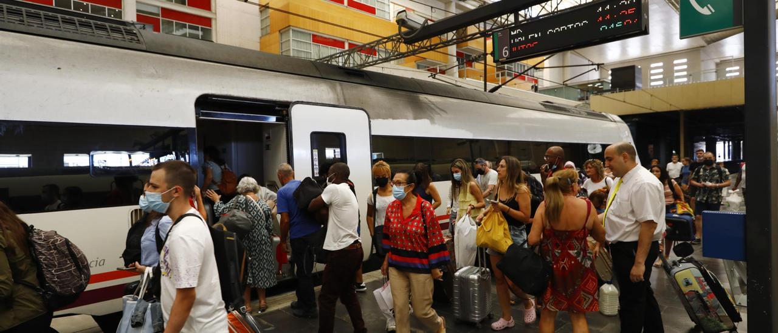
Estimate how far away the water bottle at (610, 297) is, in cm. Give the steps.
Edge pixels: (609, 282), (608, 316)
Physical size ~ 35.2 cm
Size in pixels = sqrt((609 - 608)**2 + (316 - 282)**2) = 34 px
Focal length ~ 450 px
Distance from the camera = focal length * physical size / size in pixels = 450 * 35.2 / 34 = 465.9 cm
